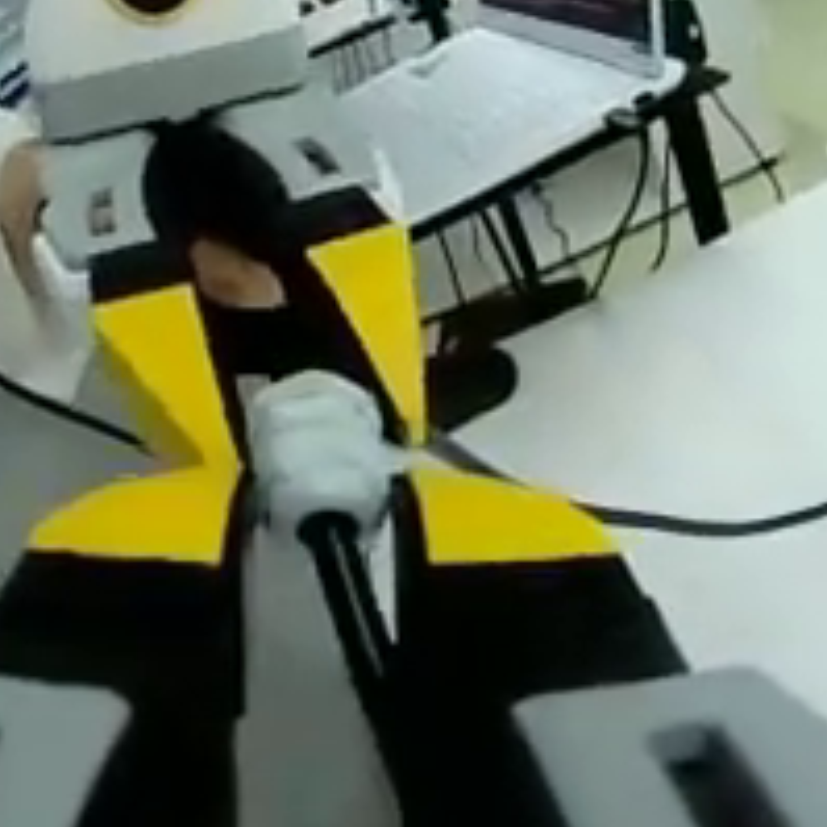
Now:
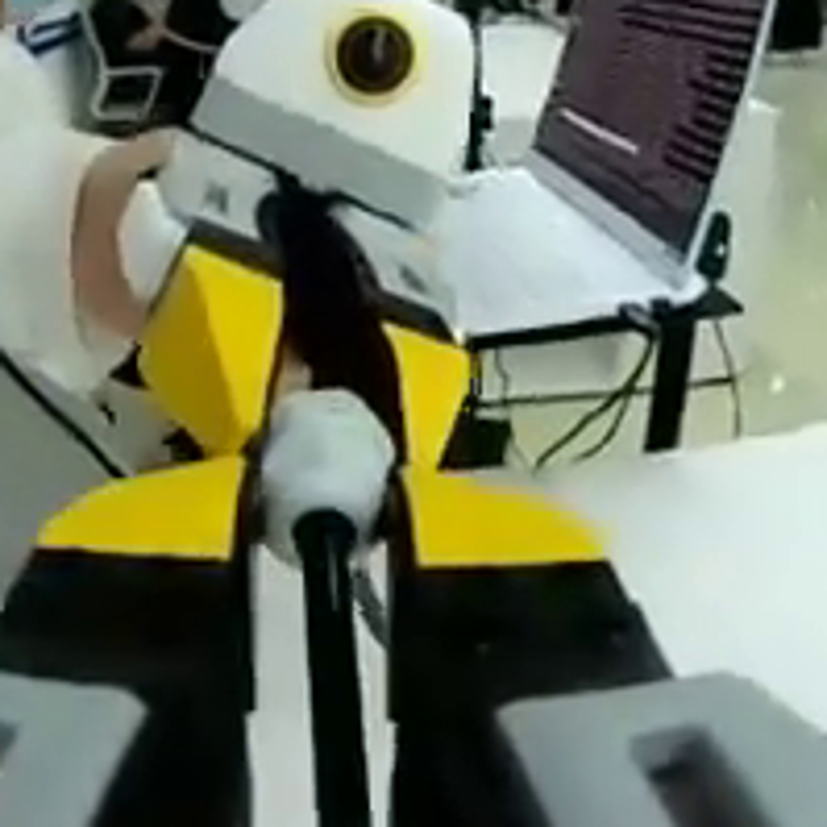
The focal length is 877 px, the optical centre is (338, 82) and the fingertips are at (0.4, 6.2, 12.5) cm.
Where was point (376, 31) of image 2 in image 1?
out of view
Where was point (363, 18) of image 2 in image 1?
out of view
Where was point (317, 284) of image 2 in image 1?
[231, 230]
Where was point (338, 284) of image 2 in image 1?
[254, 224]
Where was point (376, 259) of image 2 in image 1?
[276, 158]
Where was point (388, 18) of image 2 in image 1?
out of view
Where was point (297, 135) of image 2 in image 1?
[131, 85]
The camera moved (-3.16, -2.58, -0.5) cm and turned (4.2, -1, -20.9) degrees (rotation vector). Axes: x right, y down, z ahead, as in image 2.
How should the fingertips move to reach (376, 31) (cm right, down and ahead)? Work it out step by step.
Match in image 1: out of view, so can't triangulate
Estimated depth ~ 24.0 cm
Right of the camera = (x - centre x) * depth / focal length = (376 - 338) * 24.0 / 877 = 1.0 cm
Down from the camera = (y - centre y) * depth / focal length = (31 - 82) * 24.0 / 877 = -1.4 cm
Offset = (right, down, depth) - fingertips = (1.0, -1.4, 24.0) - (0.4, 6.2, 12.5) = (0.6, -7.6, 11.5) cm
Between the fingers? no
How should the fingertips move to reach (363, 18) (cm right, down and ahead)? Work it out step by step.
Match in image 1: out of view, so can't triangulate
Estimated depth ~ 23.9 cm
Right of the camera = (x - centre x) * depth / focal length = (363 - 338) * 23.9 / 877 = 0.7 cm
Down from the camera = (y - centre y) * depth / focal length = (18 - 82) * 23.9 / 877 = -1.7 cm
Offset = (right, down, depth) - fingertips = (0.7, -1.7, 23.9) - (0.4, 6.2, 12.5) = (0.3, -7.9, 11.4) cm
Between the fingers? no
